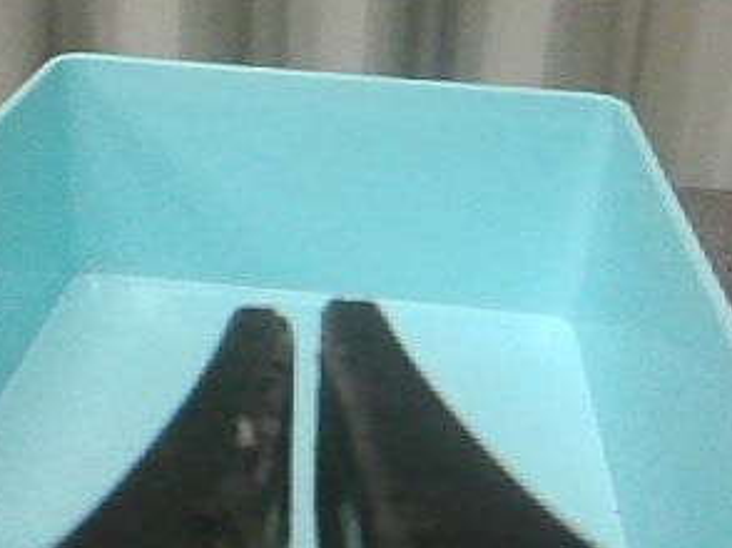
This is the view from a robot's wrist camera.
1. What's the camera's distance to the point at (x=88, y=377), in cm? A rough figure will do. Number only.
46
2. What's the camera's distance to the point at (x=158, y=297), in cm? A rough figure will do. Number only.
52
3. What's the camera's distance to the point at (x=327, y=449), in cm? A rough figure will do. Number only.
10
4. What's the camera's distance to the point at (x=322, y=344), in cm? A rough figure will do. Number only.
10
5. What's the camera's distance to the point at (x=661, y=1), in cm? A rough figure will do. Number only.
69
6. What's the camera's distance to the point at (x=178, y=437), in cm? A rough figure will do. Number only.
9
